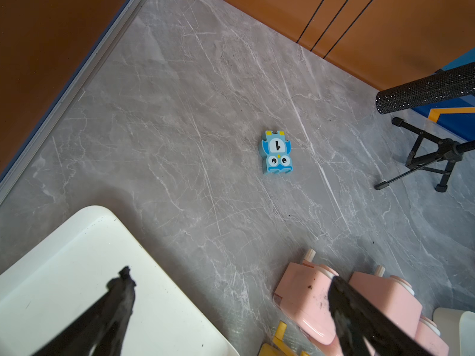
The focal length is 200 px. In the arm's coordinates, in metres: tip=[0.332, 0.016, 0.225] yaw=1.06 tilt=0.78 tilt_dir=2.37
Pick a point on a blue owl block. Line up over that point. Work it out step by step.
Blue owl block: pixel (274, 145)
Spot straight below the gripper: (198, 252)
Offset right in the image ≈ 0.119 m
Offset up in the image ≈ 0.161 m
Image right, in the arm's axes = (cos(yaw), sin(yaw)) = (cos(1.06), sin(1.06)) = (0.489, 0.872)
Image up, in the arm's axes = (-sin(yaw), cos(yaw)) = (-0.872, 0.489)
Move = offset right × image right + offset up × image up = 0.119 × (0.489, 0.872) + 0.161 × (-0.872, 0.489) = (-0.082, 0.182) m
Target = tip + move = (0.332, 0.016) + (-0.082, 0.182) = (0.250, 0.198) m
Length of the move = √((-0.082)² + 0.182²) = 0.200 m
Lined up to begin with (within 0.02 m)? 0.200 ≥ 0.02, so no
